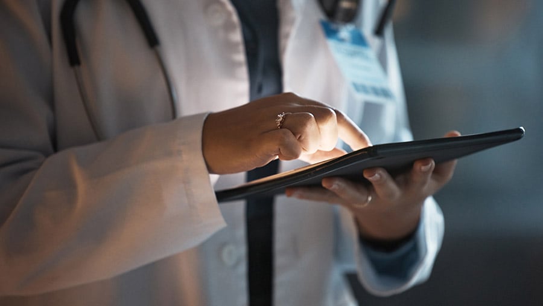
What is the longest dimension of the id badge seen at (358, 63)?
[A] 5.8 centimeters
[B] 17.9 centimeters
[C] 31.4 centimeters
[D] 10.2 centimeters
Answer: D
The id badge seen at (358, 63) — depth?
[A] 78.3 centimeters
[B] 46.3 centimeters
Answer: A
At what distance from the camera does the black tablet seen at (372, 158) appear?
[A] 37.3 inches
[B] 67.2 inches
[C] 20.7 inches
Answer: C
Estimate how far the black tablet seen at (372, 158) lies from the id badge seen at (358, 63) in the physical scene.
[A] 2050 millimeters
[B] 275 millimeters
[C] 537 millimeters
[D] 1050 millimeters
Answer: B
